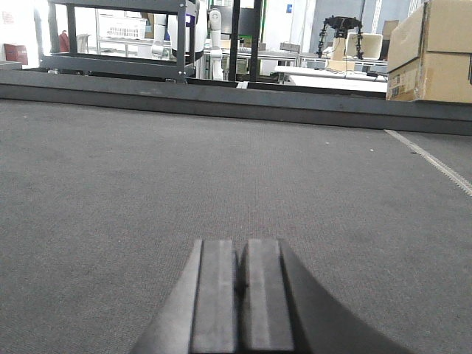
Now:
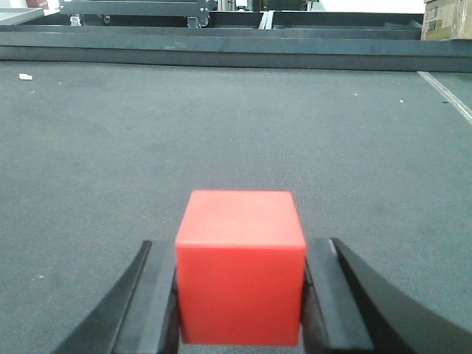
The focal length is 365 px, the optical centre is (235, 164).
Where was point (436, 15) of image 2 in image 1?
[399, 81]
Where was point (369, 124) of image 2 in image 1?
[342, 166]
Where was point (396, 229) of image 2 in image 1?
[377, 256]
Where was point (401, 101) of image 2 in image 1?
[371, 150]
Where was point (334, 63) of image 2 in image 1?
[306, 117]
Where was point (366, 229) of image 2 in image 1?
[345, 255]
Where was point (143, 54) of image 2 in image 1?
[117, 97]
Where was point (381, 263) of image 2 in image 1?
[364, 287]
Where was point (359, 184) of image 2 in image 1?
[335, 215]
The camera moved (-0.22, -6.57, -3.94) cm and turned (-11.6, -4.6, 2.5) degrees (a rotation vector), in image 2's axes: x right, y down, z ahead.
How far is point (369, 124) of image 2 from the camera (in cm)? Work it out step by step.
Same point in image 1: (342, 166)
Lens distortion: small
With the camera's turn undone = (342, 166) rotated by (11.6, 4.6, -2.5) degrees = (376, 85)
Disparity in y = 85 - 124 = -39 px
Pixels from centre = 85 - 164 = -79 px
Depth = (focal length * move down - pixels from centre * move ahead) / disparity = (365 * (-6.57) - (-79) * (-3.94)) / (-39) = (-2398.05 - 311.26) / (-39) = -2709.31 / (-39) = 69.5 cm
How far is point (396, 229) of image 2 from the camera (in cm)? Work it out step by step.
Same point in image 1: (377, 256)
Lens distortion: small
With the camera's turn undone = (377, 256) rotated by (11.6, 4.6, -2.5) degrees = (410, 175)
Disparity in y = 175 - 229 = -54 px
Pixels from centre = 175 - 164 = 11 px
Depth = (focal length * move down - pixels from centre * move ahead) / disparity = (365 * (-6.57) - 11 * (-3.94)) / (-54) = (-2398.05 - (-43.34)) / (-54) = -2354.71 / (-54) = 43.6 cm
